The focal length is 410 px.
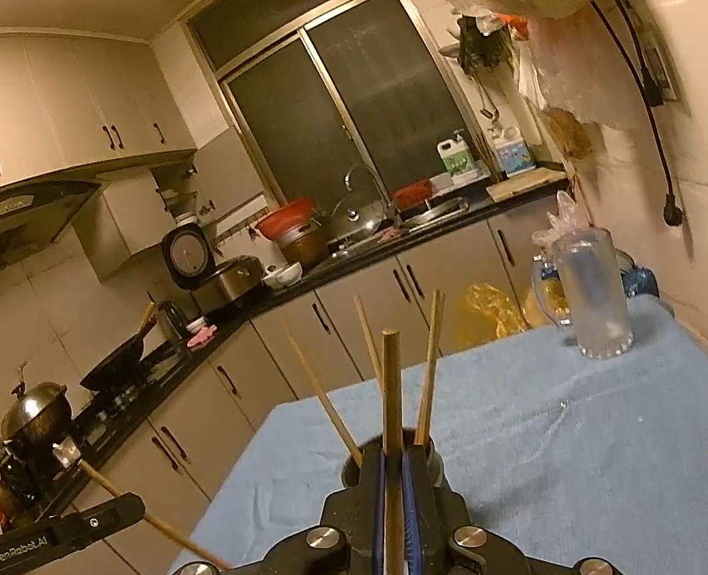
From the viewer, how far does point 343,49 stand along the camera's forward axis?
189.9cm

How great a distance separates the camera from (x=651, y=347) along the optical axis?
0.404 meters

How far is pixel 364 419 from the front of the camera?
57.5cm

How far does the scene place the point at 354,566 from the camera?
0.226ft

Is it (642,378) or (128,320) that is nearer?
(642,378)

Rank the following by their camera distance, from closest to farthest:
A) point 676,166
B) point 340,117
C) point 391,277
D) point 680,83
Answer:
point 680,83 → point 676,166 → point 391,277 → point 340,117

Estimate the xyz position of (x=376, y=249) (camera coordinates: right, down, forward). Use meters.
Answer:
(0.085, -0.149, 1.569)

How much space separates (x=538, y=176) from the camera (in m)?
1.433

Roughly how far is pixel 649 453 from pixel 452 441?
0.228 meters

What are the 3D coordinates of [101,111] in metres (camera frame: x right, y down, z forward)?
(-1.171, -0.861, 1.509)

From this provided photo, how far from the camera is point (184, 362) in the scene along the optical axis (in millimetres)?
1383

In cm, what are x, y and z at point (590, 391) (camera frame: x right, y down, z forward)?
(26.7, 11.1, 39.4)

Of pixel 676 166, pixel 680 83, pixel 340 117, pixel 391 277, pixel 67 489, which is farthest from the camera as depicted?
pixel 340 117

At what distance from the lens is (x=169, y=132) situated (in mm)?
1949

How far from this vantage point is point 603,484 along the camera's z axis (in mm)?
275

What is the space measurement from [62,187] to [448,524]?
157.2cm

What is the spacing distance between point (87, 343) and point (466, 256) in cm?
161.8

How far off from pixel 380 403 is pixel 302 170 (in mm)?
1794

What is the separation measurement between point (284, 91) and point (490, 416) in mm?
2087

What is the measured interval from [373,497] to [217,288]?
177.6 centimetres

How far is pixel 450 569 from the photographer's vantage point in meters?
0.067

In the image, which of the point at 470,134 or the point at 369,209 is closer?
the point at 470,134

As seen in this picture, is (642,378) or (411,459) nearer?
(411,459)
